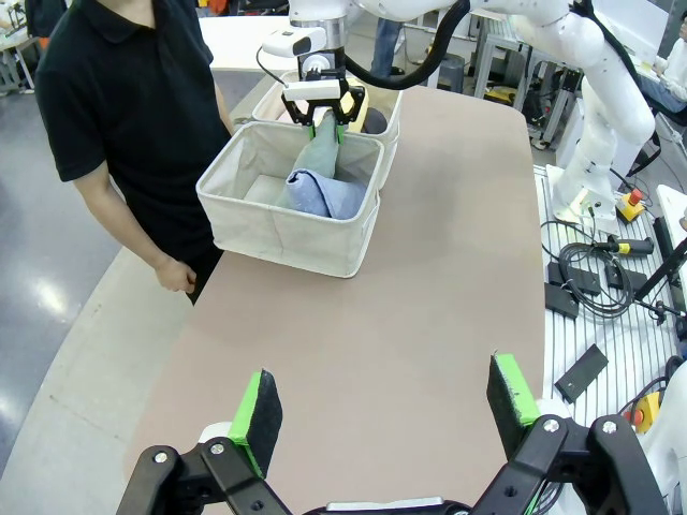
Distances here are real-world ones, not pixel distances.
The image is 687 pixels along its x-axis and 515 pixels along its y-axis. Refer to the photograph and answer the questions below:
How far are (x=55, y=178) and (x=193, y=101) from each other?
2215 millimetres

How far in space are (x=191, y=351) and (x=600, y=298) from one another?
918 millimetres

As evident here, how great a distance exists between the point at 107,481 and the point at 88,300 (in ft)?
2.856

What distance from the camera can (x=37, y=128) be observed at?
8.322 ft

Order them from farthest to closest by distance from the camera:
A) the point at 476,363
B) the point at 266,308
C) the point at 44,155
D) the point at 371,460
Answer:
the point at 44,155, the point at 266,308, the point at 476,363, the point at 371,460

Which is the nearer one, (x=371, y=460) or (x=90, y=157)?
(x=371, y=460)

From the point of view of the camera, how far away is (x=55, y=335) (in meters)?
1.487

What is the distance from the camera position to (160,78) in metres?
0.611

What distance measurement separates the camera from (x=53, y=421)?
1246 millimetres

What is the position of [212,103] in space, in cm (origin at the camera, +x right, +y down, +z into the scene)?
(-29.0, -35.4, 78.8)

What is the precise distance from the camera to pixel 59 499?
3.445 ft

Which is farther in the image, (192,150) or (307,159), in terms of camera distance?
(192,150)

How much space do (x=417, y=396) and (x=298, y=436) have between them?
18.3 cm

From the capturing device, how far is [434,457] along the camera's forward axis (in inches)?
19.45

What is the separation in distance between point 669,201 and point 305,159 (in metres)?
1.169

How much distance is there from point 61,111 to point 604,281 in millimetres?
1240

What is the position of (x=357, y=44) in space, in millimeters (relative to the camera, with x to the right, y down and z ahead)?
(151, -2023, 3232)

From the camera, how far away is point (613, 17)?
1409mm

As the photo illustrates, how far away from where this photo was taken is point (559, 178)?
1.008 m

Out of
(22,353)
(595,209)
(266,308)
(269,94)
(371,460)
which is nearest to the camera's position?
(371,460)

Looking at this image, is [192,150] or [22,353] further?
[22,353]

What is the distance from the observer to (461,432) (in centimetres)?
51.5

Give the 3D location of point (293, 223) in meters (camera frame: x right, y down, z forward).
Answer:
(-0.073, -0.058, 0.586)
